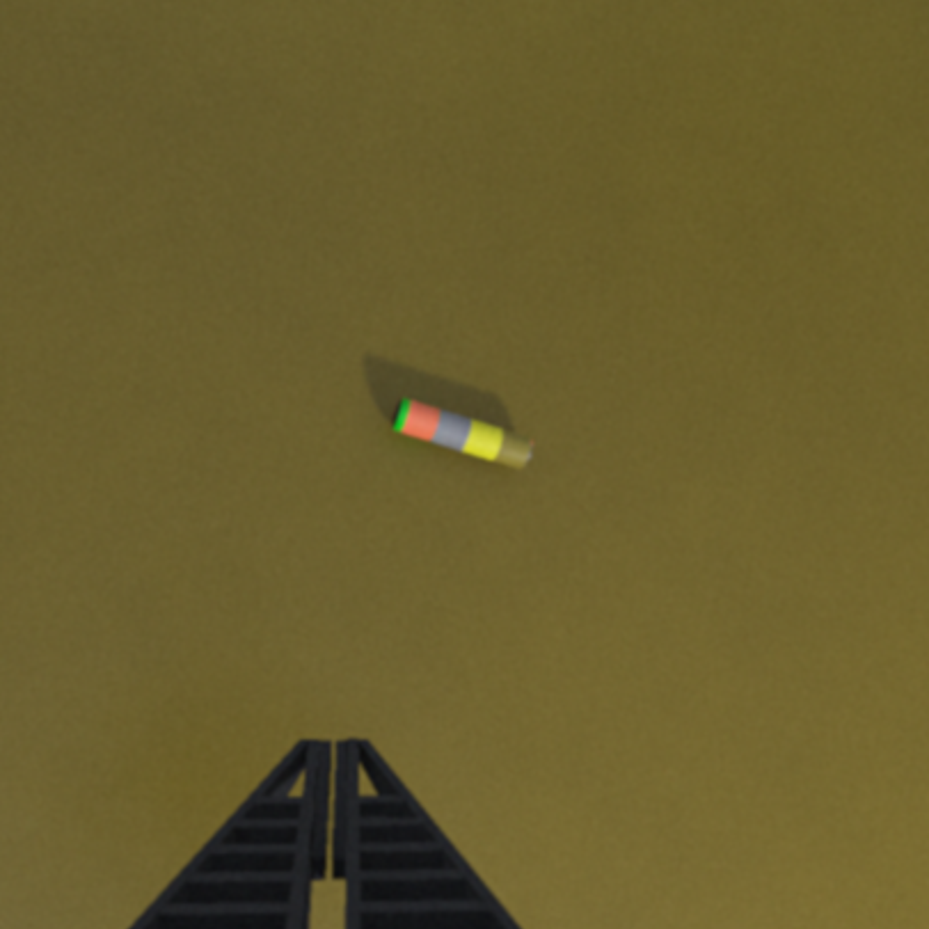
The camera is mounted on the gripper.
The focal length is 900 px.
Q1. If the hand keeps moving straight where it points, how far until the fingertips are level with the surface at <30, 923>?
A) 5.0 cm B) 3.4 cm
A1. A

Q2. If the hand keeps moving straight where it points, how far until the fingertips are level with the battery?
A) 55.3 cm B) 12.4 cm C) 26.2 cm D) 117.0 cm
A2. B

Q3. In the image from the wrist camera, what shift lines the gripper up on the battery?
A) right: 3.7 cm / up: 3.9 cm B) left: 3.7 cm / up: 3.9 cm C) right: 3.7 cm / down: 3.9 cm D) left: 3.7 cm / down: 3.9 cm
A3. A

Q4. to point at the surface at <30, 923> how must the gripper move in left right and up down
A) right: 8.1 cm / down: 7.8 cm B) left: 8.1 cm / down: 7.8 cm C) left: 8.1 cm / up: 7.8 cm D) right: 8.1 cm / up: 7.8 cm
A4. B

